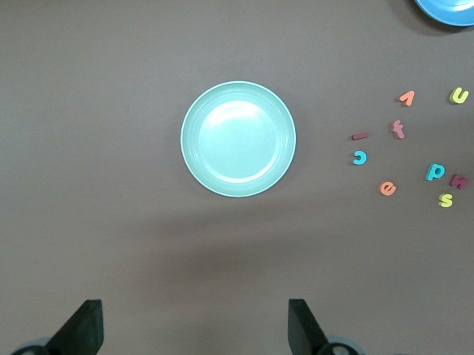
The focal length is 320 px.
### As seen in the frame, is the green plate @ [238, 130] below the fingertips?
no

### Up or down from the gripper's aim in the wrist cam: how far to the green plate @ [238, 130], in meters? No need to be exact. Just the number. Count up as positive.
0.13

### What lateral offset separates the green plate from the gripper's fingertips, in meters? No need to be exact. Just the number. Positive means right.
0.05

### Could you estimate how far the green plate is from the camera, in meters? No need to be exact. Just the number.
0.56

